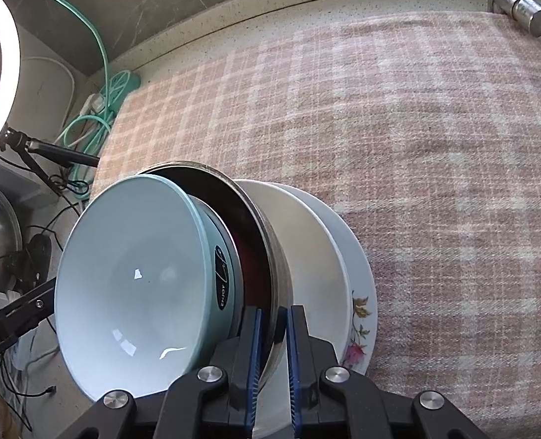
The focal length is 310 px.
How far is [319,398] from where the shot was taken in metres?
0.071

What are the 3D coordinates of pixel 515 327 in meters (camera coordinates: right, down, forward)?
(0.169, 0.072, 0.150)

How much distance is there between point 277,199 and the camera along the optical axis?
19.6cm

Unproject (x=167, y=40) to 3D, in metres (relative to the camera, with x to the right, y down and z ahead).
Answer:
(-0.201, -0.352, 0.499)

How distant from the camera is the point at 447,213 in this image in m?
0.198

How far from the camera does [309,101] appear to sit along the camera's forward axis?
0.283 m

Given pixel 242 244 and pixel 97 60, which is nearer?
pixel 242 244

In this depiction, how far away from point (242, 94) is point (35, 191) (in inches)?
19.81

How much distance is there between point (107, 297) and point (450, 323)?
214mm

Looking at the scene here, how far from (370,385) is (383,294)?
140 mm

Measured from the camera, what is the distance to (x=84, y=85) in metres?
0.576

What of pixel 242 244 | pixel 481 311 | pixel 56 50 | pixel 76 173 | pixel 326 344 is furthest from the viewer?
pixel 56 50

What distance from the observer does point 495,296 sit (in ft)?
0.539

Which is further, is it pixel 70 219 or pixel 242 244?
pixel 70 219

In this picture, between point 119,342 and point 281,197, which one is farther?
point 281,197

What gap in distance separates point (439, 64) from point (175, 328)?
313 millimetres

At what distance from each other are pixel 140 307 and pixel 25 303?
73 mm

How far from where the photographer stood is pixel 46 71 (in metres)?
0.478

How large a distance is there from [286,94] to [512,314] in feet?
0.933

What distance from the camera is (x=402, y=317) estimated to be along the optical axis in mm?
188

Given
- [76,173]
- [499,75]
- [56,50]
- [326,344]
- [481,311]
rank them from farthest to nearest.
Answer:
[56,50]
[76,173]
[499,75]
[481,311]
[326,344]

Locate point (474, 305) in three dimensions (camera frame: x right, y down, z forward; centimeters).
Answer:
(13.9, 5.7, 16.9)

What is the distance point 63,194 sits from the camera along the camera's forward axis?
508 millimetres
